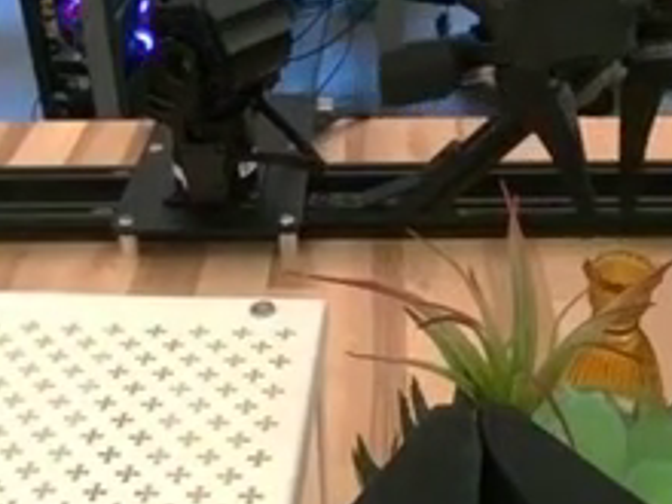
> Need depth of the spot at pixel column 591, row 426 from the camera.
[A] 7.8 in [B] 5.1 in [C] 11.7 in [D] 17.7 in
C
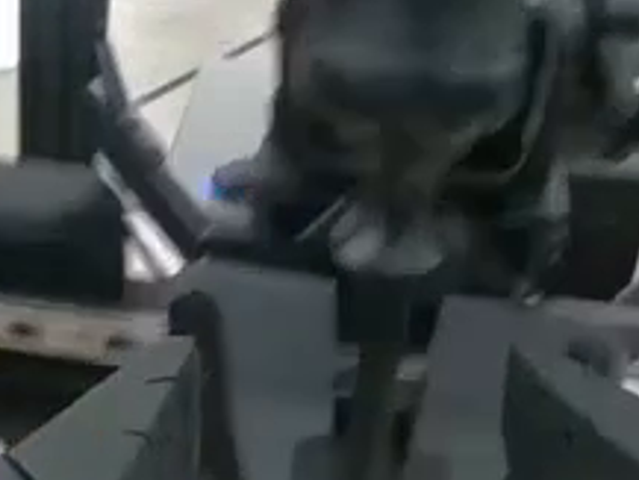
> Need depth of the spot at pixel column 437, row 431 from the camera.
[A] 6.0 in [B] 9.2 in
A
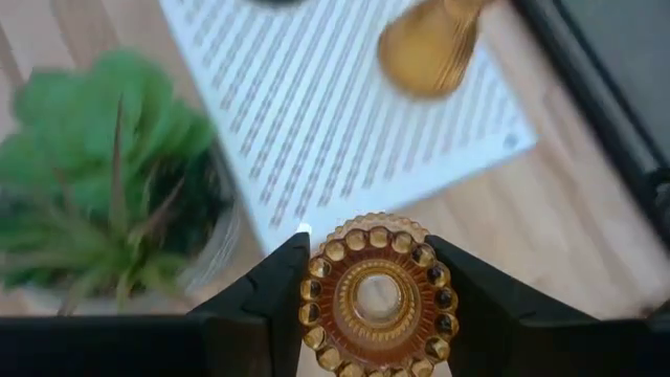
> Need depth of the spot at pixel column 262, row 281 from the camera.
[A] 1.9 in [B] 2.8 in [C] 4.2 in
B
